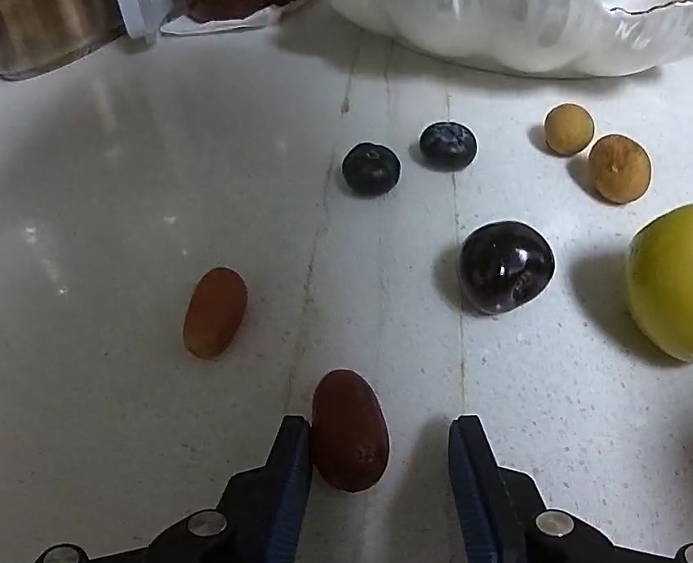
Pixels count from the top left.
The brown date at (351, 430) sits 11.5 cm from the camera.
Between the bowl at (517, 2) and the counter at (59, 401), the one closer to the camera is the counter.
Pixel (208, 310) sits 14.4 cm from the camera.
